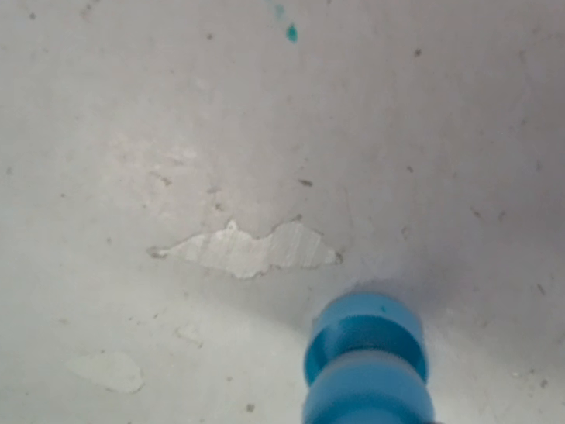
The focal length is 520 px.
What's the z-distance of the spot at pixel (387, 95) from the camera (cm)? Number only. 10
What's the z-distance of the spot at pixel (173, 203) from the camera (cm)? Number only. 11
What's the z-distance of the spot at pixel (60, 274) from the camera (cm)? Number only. 13
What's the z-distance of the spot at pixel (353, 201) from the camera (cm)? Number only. 11
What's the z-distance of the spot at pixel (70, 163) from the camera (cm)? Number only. 12
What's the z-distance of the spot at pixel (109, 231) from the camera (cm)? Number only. 12
